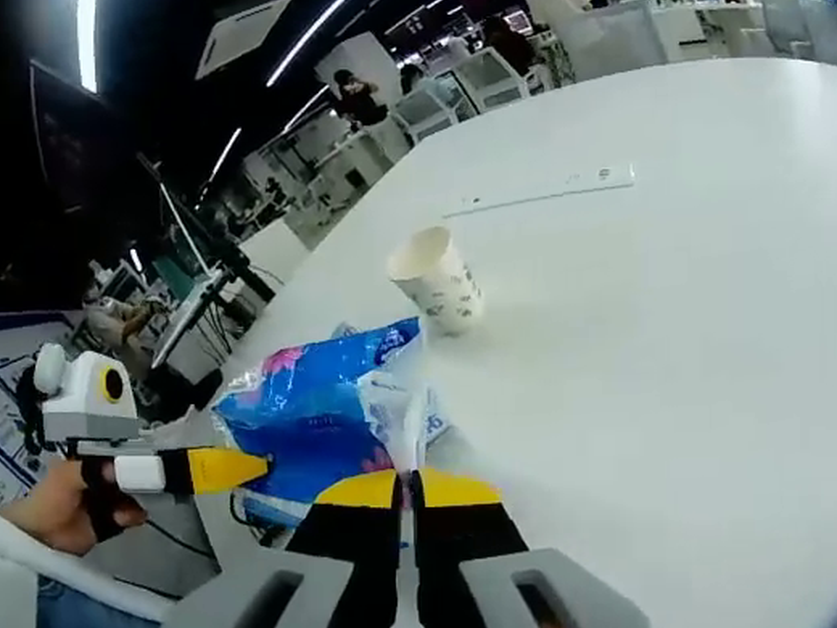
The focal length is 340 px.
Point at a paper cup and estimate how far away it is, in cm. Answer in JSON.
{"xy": [427, 266], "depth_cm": 28.1}
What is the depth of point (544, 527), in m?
0.151
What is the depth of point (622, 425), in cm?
16.3
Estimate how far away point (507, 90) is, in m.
2.049
